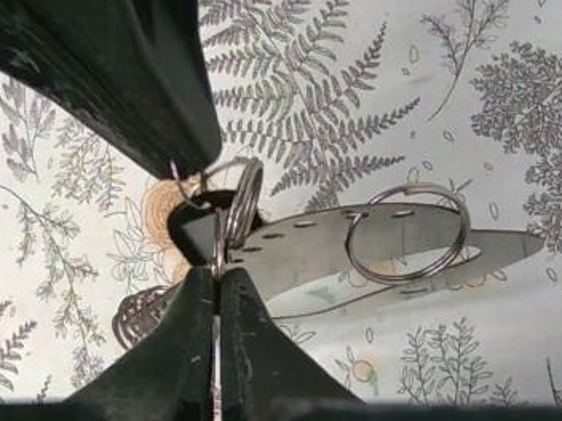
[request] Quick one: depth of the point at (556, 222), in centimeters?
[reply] 28.0 centimeters or so.
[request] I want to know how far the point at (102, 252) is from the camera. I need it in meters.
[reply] 0.333 meters, roughly.
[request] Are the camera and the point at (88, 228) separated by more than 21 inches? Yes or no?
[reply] no
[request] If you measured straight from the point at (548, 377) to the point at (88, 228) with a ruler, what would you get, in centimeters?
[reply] Estimated: 21.5 centimeters.
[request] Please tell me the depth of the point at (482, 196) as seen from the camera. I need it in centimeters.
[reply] The point at (482, 196) sits about 29.1 centimeters away.
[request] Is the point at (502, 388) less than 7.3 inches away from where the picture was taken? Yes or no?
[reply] no
